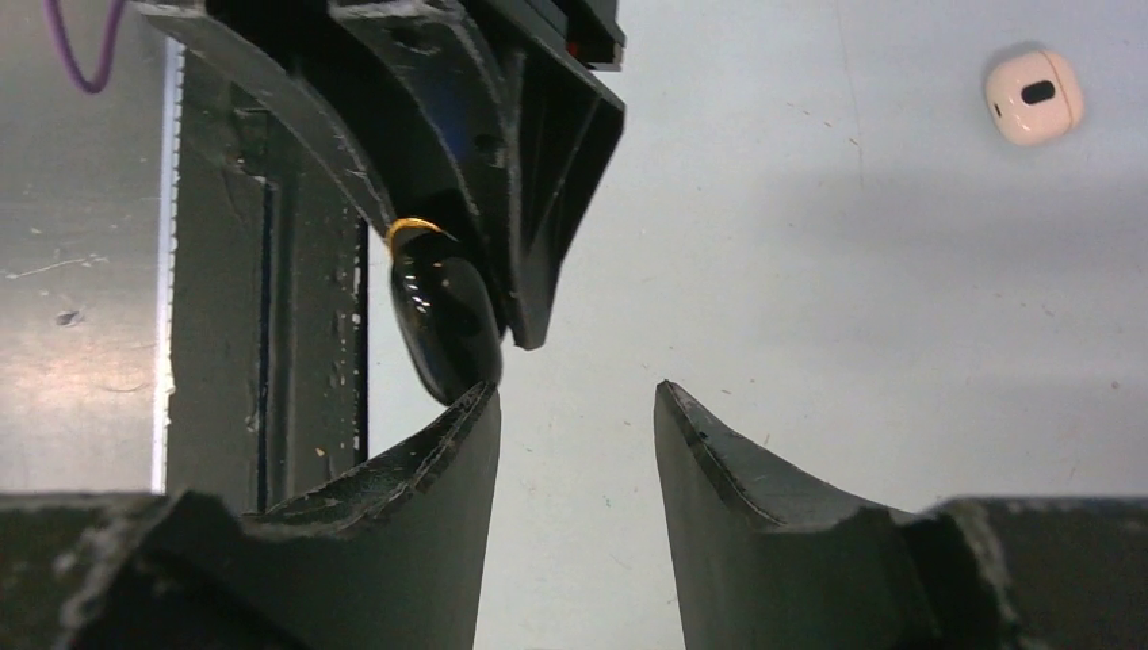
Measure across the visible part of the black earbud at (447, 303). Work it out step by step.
Physical size ≈ 2.4 cm
Opposite edges: (398, 320), (487, 291)
Size in pixels = sqrt((487 - 398)^2 + (320 - 291)^2) = 94 px
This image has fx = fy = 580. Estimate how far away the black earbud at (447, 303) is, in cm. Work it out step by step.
Distance from the camera = focal length * physical size / size in pixels = 580 * 2.4 / 94 = 14.8 cm
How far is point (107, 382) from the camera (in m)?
0.36
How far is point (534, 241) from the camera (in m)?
0.16
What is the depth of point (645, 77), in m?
0.37
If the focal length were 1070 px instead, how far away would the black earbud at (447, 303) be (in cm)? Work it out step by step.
Distance from the camera = focal length * physical size / size in pixels = 1070 * 2.4 / 94 = 27.3 cm
